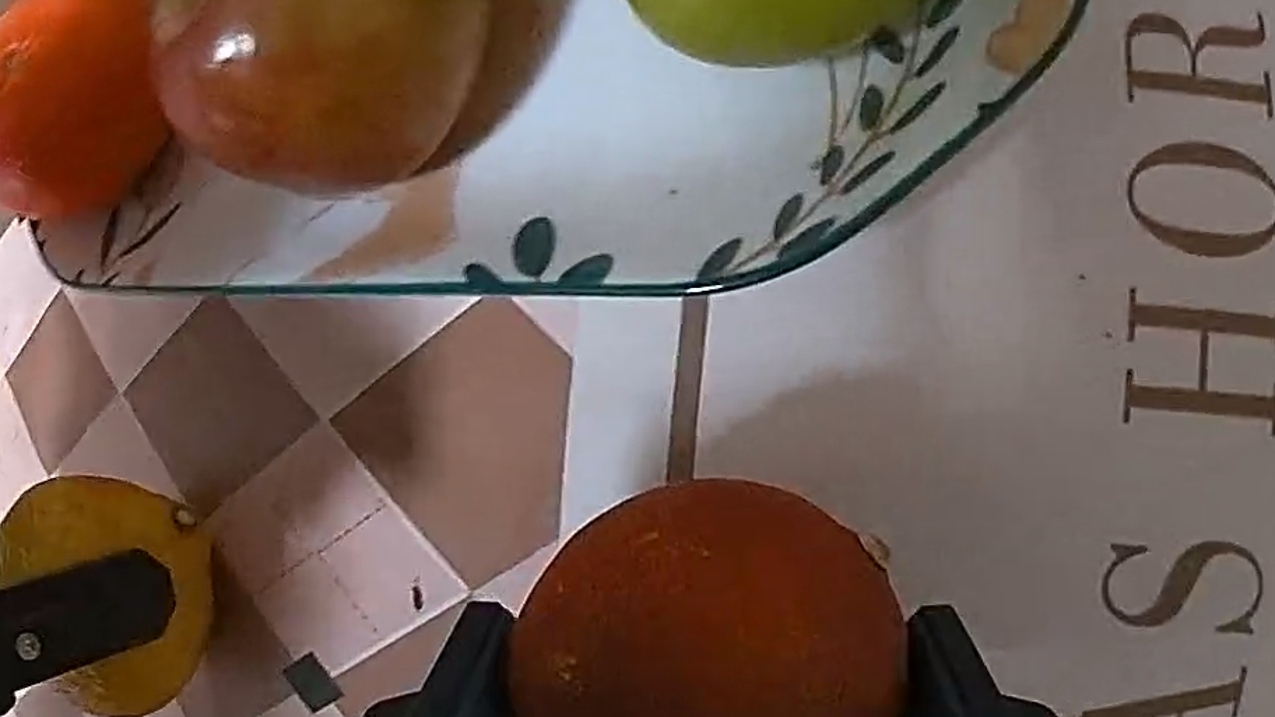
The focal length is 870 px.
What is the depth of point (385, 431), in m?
0.167
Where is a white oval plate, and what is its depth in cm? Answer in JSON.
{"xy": [631, 168], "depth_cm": 14.1}
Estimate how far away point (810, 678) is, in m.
0.087
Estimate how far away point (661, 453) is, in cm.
14.9
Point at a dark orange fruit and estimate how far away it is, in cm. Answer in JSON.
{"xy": [709, 653], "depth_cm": 8.6}
